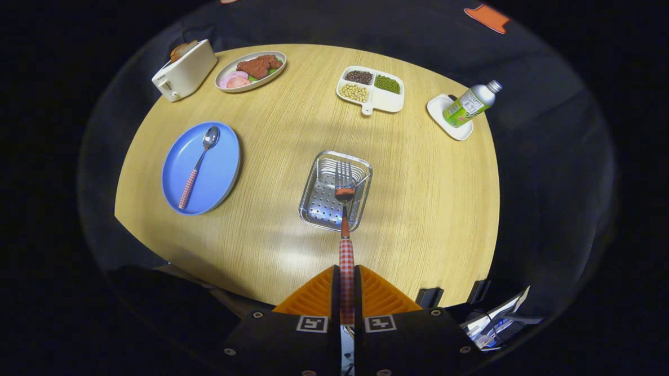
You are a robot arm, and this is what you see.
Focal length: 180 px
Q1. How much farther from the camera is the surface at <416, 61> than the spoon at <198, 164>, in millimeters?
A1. Approximately 160 millimetres.

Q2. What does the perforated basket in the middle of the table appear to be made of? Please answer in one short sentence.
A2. It appears to be made of shiny metal.

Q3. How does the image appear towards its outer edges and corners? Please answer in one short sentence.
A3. The outer edges and corners are very dark, with a heavy vignette around the wide-angle view.

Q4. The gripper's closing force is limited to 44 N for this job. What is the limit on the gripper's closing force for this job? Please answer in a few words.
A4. 44 N

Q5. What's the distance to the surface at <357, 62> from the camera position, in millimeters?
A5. Approximately 398 millimetres.

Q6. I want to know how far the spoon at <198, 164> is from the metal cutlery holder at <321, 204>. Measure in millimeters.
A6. Approximately 268 millimetres.

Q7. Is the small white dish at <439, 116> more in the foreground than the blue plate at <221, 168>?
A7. Nope.

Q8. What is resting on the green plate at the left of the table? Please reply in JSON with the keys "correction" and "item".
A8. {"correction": "The plate is blue, not green.", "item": "a spoon with a red and white patterned handle"}

